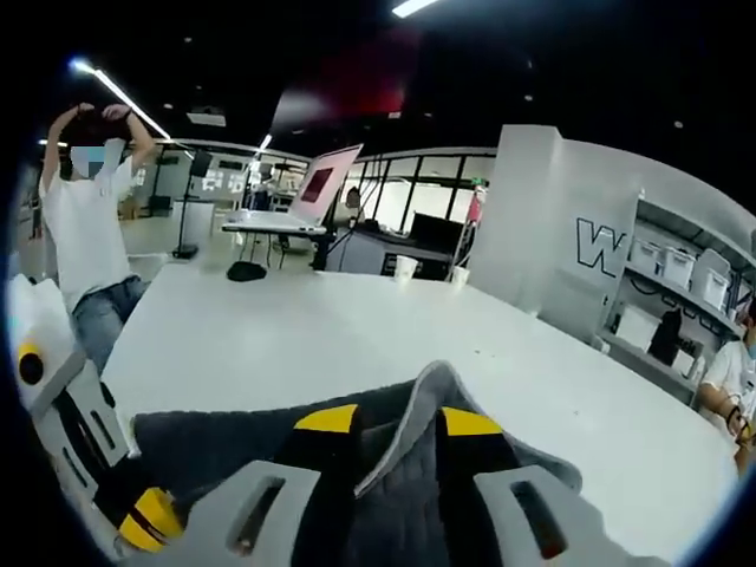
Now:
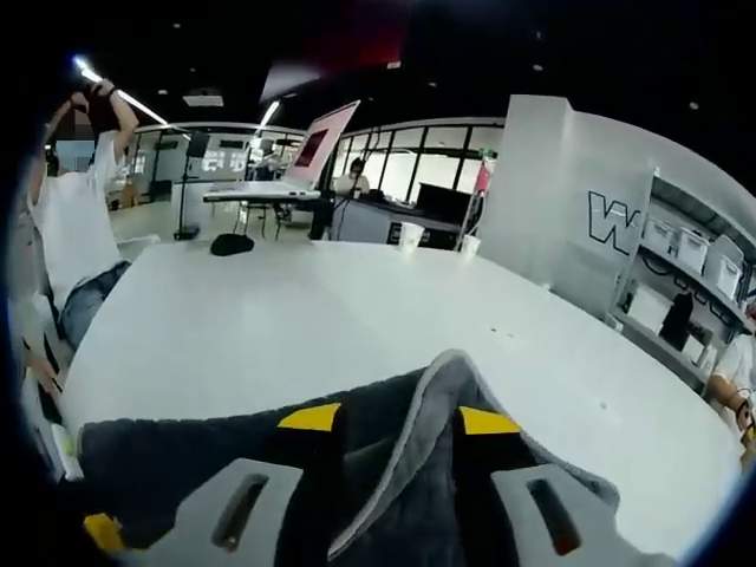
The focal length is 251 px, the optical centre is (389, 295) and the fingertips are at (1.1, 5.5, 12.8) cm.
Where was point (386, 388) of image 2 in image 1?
[390, 392]
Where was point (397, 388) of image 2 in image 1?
[398, 392]
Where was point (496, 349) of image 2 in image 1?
[481, 366]
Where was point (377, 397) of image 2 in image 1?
[383, 400]
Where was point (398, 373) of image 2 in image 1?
[399, 382]
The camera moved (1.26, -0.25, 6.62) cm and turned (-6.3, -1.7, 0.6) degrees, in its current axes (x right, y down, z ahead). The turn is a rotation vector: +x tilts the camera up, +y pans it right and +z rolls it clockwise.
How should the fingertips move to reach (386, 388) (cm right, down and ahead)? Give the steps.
Same point in image 1: (390, 392)
Lens distortion: too large to triangulate
Depth by eye ≈ 20.7 cm
Right of the camera ≈ -0.3 cm
Down from the camera ≈ 8.0 cm
From the fingertips = (right, down, depth) − fingertips = (-0.3, 8.0, 20.7) − (1.1, 5.5, 12.8) = (-1.4, 2.5, 7.9) cm
Between the fingers? no
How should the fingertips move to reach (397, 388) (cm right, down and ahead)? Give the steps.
Same point in image 1: (398, 392)
Lens distortion: too large to triangulate
Depth by eye ≈ 21.0 cm
Right of the camera ≈ 0.7 cm
Down from the camera ≈ 8.1 cm
From the fingertips = (right, down, depth) − fingertips = (0.7, 8.1, 21.0) − (1.1, 5.5, 12.8) = (-0.4, 2.6, 8.2) cm
Between the fingers? no
